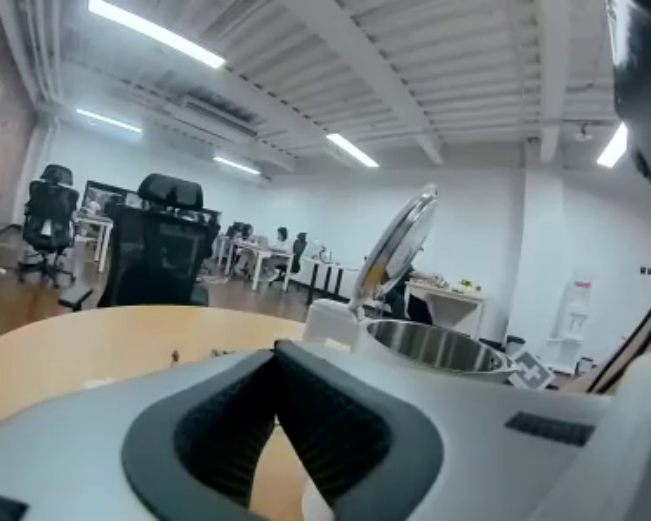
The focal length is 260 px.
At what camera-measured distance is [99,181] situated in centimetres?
336.5

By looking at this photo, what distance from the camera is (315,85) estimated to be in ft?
8.988

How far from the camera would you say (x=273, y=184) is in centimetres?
527.5

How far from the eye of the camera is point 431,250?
13.255ft

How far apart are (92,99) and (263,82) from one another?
9.447ft

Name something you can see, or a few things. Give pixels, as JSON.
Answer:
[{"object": "teapot", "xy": [434, 342]}]

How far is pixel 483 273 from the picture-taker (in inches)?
143.55

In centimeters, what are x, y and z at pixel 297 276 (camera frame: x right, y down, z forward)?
(-55.1, 33.9, 529.2)

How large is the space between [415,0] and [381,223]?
3.347m

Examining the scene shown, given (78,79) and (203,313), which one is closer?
(203,313)

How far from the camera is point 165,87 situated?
9.144 ft

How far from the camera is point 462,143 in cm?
367.4

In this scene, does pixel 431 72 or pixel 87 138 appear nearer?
pixel 431 72

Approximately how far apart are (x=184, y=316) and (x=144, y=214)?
2.494ft

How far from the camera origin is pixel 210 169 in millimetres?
4350

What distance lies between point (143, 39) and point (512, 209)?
5113 millimetres

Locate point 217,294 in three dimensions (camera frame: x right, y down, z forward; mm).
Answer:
(-1422, 485, 3322)

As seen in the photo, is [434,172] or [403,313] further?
[434,172]
